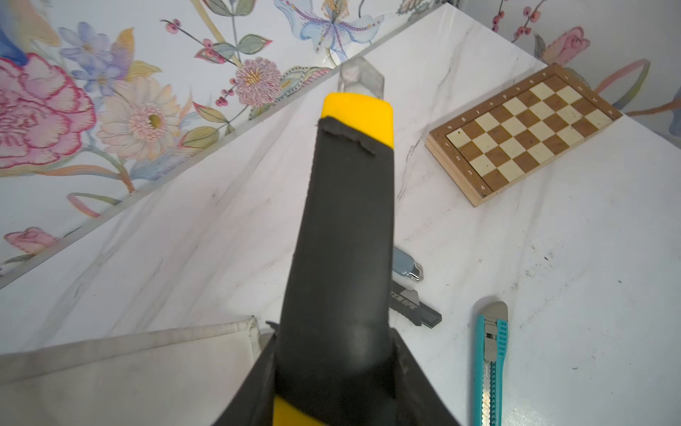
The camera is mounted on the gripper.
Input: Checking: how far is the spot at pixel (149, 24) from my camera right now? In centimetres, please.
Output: Approximately 30.6cm.
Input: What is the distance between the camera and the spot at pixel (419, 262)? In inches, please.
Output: Around 12.7in.
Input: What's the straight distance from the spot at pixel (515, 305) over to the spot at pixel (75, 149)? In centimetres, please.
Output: I'd say 63.4cm.
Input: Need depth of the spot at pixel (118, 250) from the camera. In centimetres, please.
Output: That's 37.8cm.
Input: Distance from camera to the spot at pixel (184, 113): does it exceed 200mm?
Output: Yes
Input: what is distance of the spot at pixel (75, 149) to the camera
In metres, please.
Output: Roughly 0.347m from the viewpoint.
